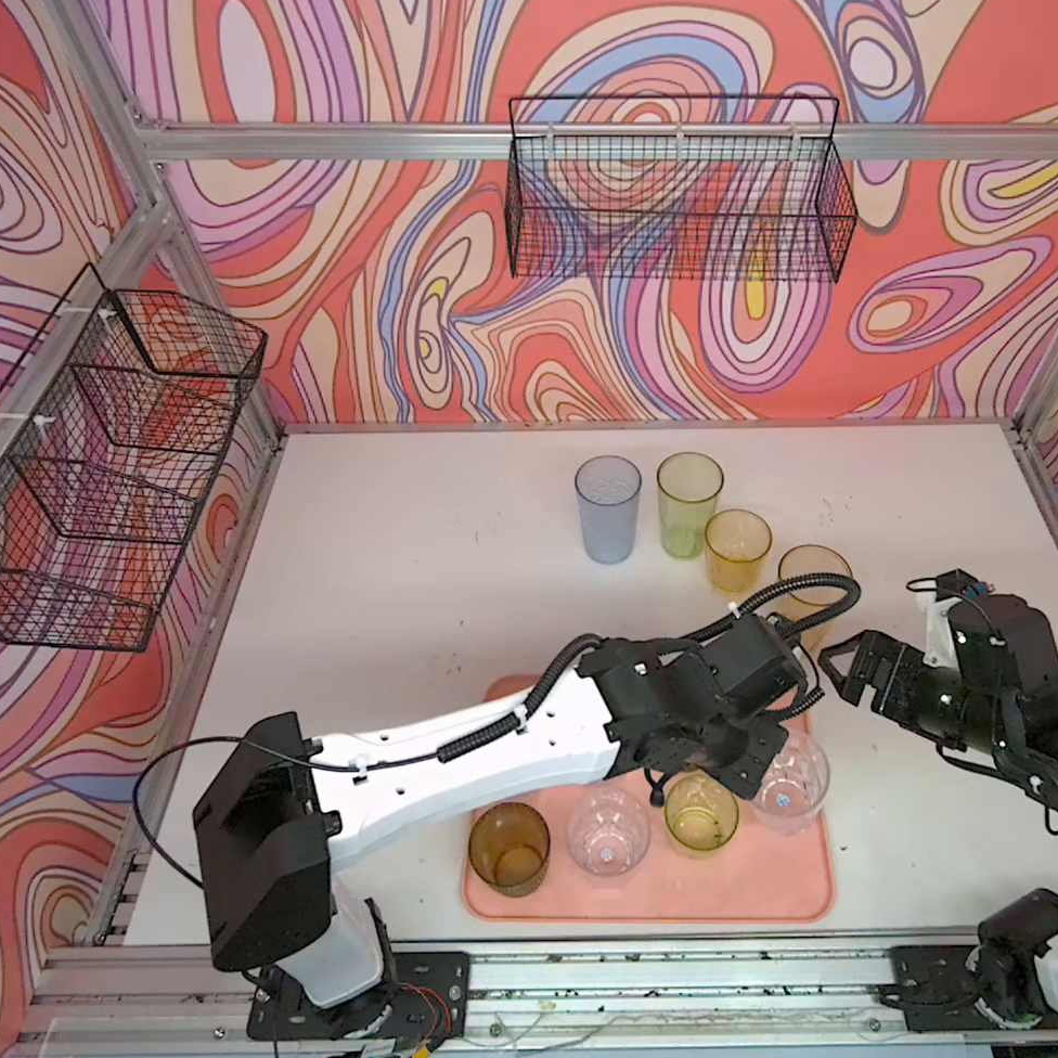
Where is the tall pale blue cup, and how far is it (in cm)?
(607, 486), 104.3 cm
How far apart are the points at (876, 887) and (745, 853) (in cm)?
13.6
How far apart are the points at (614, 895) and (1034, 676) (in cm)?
47.8
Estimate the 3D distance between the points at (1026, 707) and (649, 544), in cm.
59.8
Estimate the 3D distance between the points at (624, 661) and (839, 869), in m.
0.459
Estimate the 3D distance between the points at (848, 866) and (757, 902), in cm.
10.7
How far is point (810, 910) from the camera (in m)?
0.796
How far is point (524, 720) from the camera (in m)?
0.477
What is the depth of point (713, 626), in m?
0.594
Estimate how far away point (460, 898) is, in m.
0.806
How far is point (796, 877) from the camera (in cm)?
81.7
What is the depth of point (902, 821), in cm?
85.1
